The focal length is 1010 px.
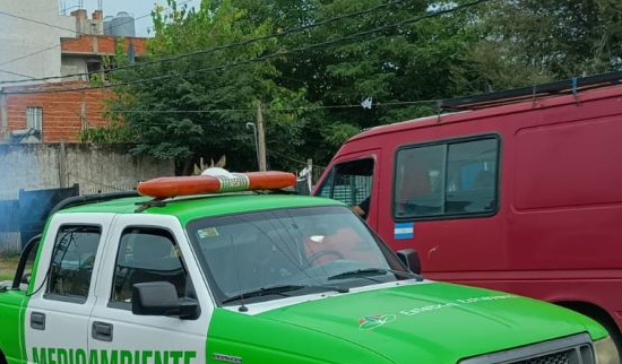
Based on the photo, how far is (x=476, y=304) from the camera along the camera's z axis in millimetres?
5224

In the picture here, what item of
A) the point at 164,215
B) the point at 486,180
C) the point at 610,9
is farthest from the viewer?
the point at 610,9

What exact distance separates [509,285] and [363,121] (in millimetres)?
29938

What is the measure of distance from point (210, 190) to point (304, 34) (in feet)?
111

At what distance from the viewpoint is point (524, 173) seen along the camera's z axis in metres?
8.68

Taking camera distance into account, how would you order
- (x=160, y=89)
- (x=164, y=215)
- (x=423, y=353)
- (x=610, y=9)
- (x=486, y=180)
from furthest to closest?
1. (x=160, y=89)
2. (x=610, y=9)
3. (x=486, y=180)
4. (x=164, y=215)
5. (x=423, y=353)

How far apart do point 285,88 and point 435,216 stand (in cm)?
2846

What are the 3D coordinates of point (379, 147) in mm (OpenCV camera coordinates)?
(666, -343, 10200)

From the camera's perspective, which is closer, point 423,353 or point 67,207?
point 423,353

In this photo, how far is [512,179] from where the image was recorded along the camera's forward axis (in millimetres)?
8770

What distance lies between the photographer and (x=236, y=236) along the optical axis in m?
5.64

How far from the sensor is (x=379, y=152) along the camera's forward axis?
10200mm

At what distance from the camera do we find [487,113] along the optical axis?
909 cm

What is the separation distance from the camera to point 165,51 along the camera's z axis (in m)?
36.7

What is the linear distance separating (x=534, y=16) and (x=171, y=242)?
24.2 m

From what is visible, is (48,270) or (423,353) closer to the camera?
(423,353)

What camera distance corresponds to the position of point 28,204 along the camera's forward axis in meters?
28.3

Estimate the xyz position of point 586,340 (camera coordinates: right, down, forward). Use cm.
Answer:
(131, 76, 506)

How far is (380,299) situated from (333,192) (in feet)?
17.8

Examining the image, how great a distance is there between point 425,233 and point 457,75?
28.2 m

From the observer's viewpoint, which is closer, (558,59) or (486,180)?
(486,180)

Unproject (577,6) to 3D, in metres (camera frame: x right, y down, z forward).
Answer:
(6.97, -4.66, 27.93)

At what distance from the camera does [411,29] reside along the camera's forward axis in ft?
126
